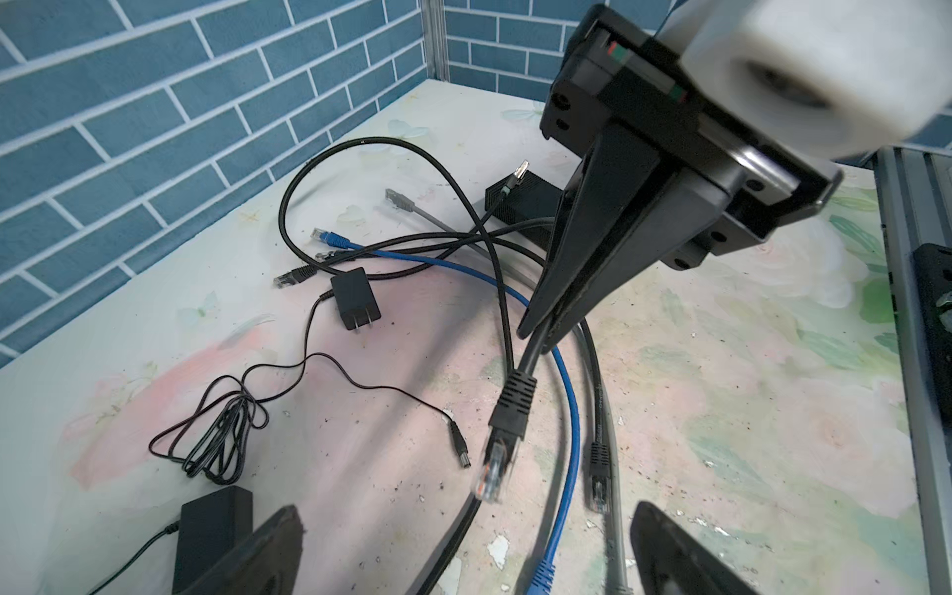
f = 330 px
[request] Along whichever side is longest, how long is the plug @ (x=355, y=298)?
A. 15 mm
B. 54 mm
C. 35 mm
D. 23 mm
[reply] B
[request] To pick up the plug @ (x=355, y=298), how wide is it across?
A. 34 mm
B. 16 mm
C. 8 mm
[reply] A
